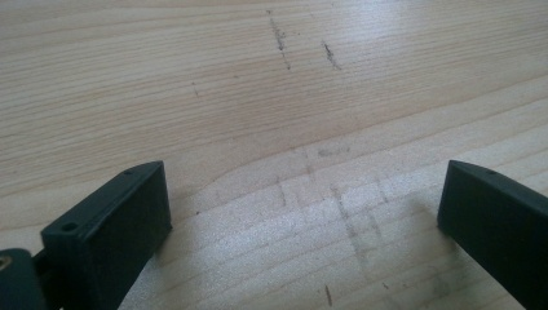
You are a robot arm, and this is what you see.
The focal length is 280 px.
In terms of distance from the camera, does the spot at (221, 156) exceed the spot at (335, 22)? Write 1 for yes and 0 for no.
0
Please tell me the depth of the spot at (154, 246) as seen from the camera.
7.6 cm.
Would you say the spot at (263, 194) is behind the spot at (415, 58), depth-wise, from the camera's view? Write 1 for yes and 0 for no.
0
